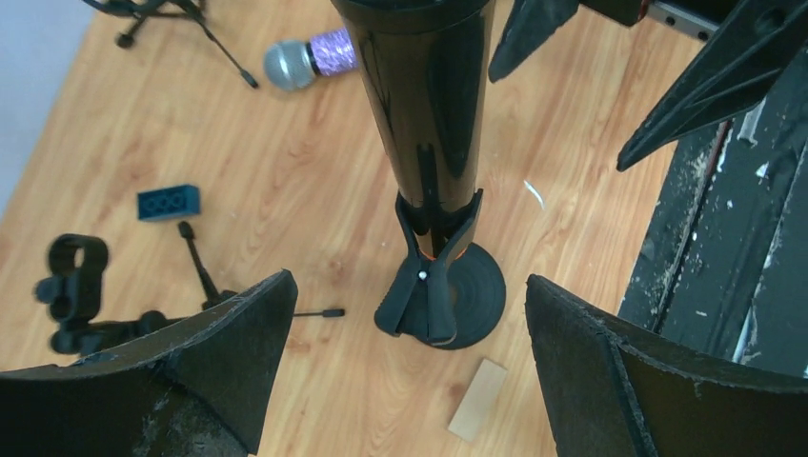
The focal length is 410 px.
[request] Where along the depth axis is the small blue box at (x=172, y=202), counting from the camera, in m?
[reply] 0.449
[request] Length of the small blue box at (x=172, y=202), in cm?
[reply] 6.9
